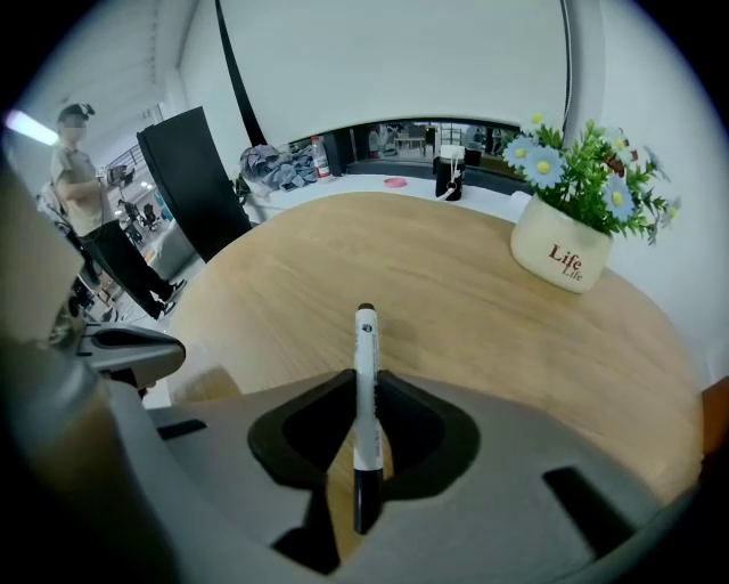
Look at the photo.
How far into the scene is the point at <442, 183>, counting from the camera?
16.8 in.

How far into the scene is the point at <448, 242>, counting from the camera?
8.3 in.

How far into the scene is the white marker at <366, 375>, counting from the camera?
4.1 in.

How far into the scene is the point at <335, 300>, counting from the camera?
6.7 in.

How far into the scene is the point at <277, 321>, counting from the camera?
6.4 in.

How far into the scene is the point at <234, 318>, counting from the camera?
6.7 in.

